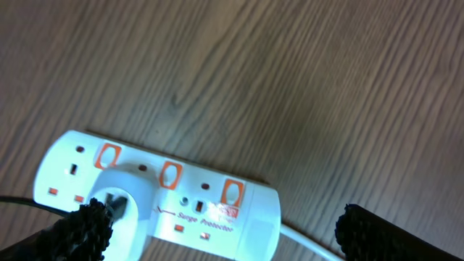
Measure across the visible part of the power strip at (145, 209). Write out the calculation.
Physical size ~ 20.6 cm
Edge pixels: (35, 178), (276, 247)
Apparent size = sqrt((276 - 35)**2 + (247 - 178)**2) = 251 px
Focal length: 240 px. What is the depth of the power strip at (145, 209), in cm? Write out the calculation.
Depth = focal length * physical size / apparent size = 240 * 20.6 / 251 = 19.7 cm
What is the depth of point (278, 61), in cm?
22.3
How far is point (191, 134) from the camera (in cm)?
22.0
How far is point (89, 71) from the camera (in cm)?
22.0
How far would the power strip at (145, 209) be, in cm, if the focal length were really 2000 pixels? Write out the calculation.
Depth = focal length * physical size / apparent size = 2000 * 20.6 / 251 = 164.1 cm
